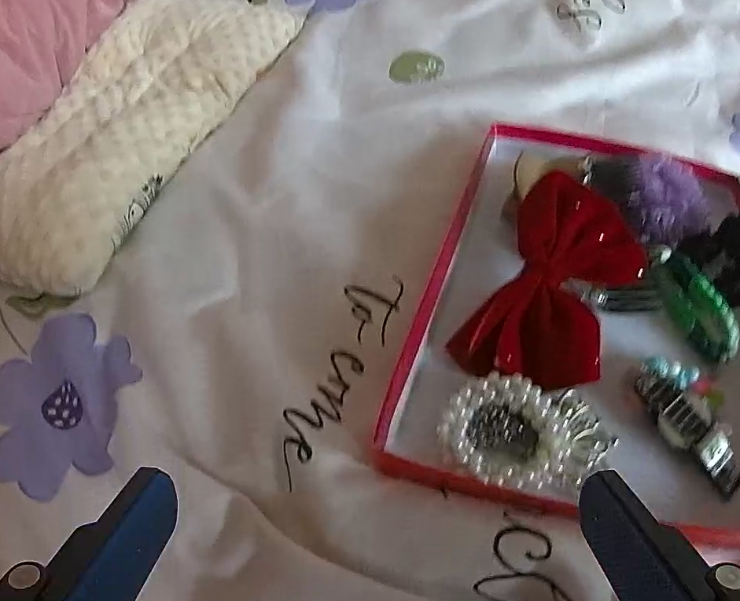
Depth comparison between the surface at (53, 107) and the surface at (723, 408): which is farther?
Answer:
the surface at (53, 107)
Which of the two, the surface at (729, 197) or the surface at (432, 407), is further from the camera?
Answer:
the surface at (729, 197)
If I'm looking through this camera, how far away is the surface at (106, 590), in inches?
Answer:
2.6 inches
So how far away from us is the surface at (597, 545) in this picture, in inches?
Answer:
3.6 inches
What is the distance between the camera and the surface at (259, 128), in inches?
Answer:
16.9 inches
How far does the surface at (729, 197) sit from the surface at (432, 407), in inches?
Answer:
11.6 inches
How much is the distance from the surface at (259, 128) to the surface at (53, 107), in inches?
Answer:
10.2 inches
